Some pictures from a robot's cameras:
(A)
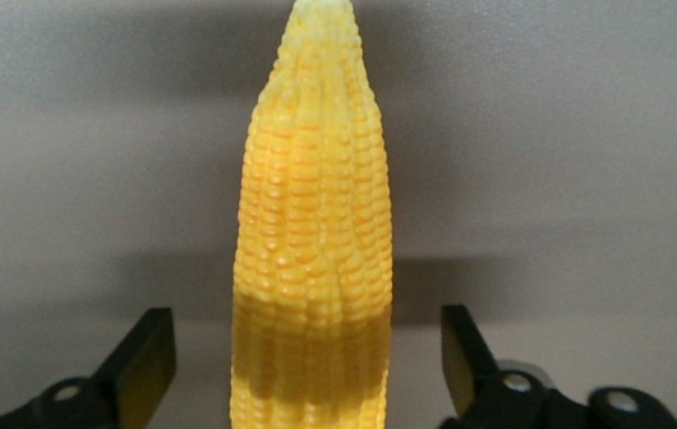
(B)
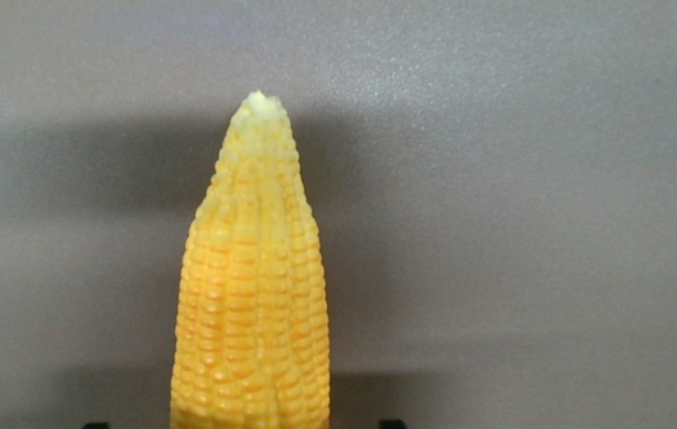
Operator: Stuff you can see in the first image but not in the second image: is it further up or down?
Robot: Down
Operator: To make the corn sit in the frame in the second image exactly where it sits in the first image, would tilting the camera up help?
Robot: No
